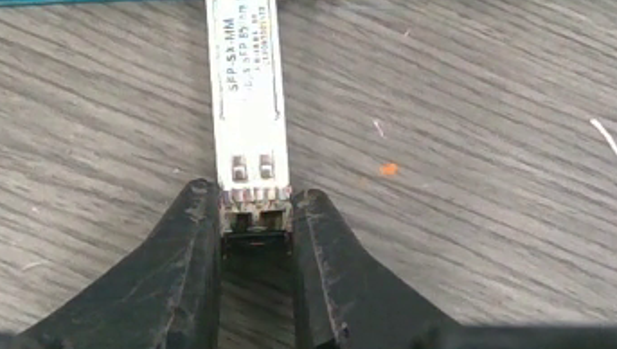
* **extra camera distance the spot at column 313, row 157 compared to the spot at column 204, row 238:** 41 millimetres
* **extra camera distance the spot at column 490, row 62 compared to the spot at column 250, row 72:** 22 millimetres
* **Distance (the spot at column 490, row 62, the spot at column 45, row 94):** 92 millimetres
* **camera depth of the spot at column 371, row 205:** 157 millimetres
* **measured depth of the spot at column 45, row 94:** 151 millimetres
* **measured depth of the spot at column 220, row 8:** 142 millimetres
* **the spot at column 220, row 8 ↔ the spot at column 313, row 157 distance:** 35 millimetres
